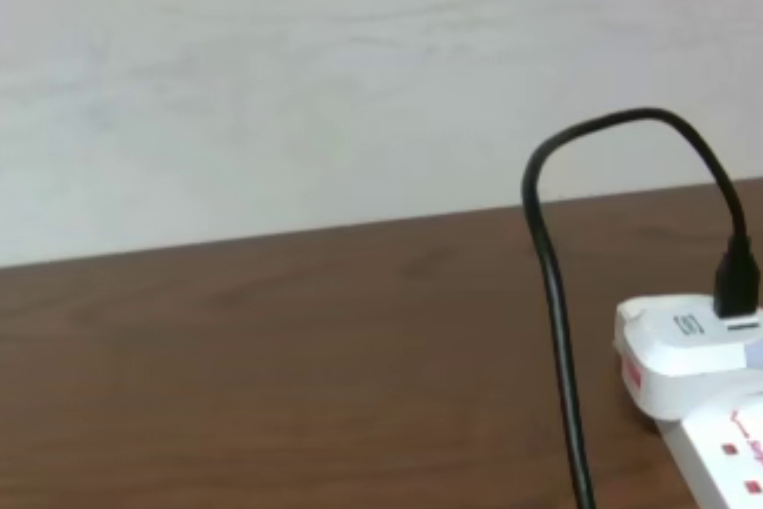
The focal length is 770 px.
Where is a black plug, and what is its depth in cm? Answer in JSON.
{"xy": [735, 293], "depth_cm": 32.4}
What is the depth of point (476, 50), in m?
0.55
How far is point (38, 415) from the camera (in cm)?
44.9
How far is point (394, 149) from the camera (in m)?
0.59
